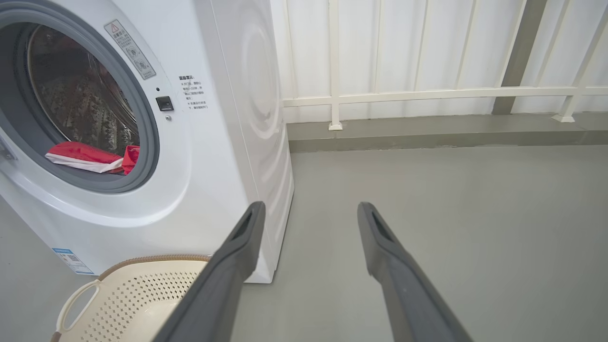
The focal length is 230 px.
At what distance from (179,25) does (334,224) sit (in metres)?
0.60

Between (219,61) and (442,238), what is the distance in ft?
2.18

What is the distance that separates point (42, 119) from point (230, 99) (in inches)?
16.97

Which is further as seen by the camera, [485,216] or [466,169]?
[466,169]

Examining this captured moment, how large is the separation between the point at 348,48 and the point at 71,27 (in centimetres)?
95.8

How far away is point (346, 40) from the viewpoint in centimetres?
100.6

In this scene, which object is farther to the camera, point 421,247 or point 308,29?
point 308,29

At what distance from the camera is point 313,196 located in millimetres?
829

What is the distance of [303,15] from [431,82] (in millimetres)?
651

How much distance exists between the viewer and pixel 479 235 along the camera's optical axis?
60.2 centimetres

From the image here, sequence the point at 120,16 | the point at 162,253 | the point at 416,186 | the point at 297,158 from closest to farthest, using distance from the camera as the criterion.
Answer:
the point at 120,16 < the point at 162,253 < the point at 416,186 < the point at 297,158

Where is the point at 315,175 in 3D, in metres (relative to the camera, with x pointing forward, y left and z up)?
(0.936, -0.056, -0.018)

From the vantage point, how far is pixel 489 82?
40.20 inches

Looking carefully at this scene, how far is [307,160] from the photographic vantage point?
1041 millimetres

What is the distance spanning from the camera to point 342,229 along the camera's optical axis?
26.84 inches

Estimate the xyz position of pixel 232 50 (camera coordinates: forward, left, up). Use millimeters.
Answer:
(360, 107, 190)

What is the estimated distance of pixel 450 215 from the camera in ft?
2.22

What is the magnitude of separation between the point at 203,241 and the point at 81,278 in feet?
1.57

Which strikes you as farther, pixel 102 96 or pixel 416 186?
pixel 416 186

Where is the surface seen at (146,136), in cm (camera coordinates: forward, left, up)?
(37.7, 25.4, 5.8)

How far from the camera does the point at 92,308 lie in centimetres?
44.4

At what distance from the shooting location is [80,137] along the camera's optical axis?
52.0 cm

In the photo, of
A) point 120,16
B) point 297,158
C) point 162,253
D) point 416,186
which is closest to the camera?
point 120,16
